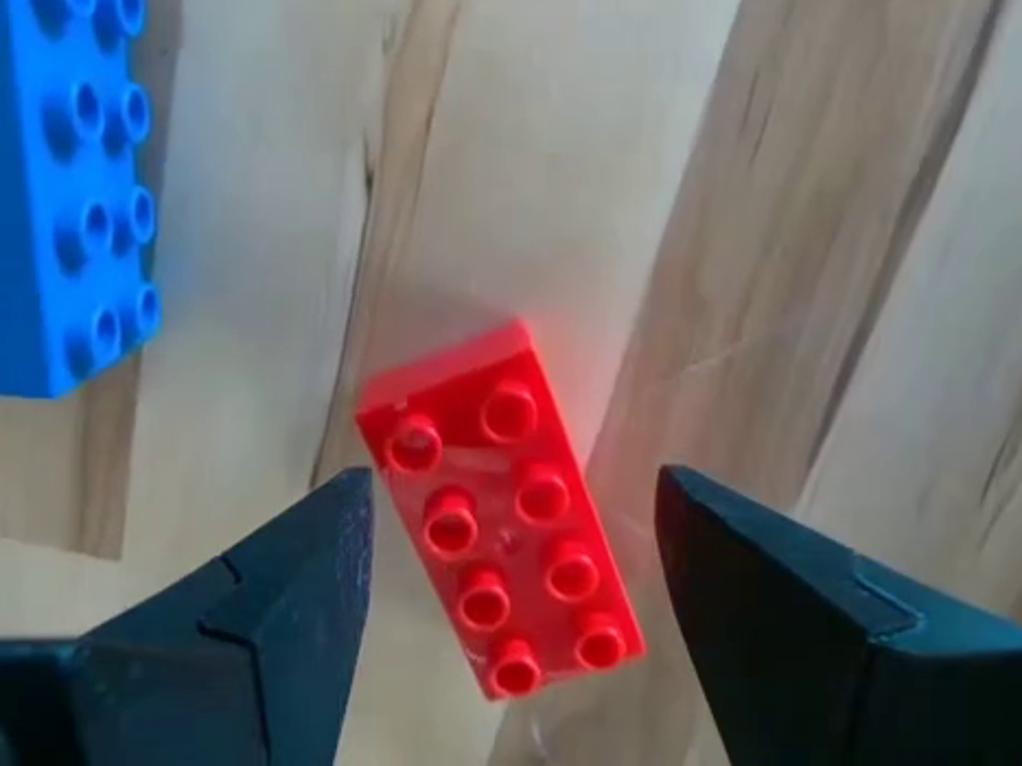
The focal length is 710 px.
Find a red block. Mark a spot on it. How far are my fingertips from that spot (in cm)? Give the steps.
Where the fingertips would meet: pixel (524, 495), depth ≈ 10.9 cm
Red block: pixel (497, 508), depth ≈ 12.2 cm
Ahead = object depth - fingertip depth = 12.2 - 10.9 = 1.3 cm
Right of the fingertips ≈ -0.3 cm
Down from the fingertips ≈ 0.5 cm
Distance = √(ahead² + right² + down²) = √(1.3² + (-0.3)² + 0.5²) = 1.4 cm
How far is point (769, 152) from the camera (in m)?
0.13
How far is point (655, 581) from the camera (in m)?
0.16
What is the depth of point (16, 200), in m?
0.10
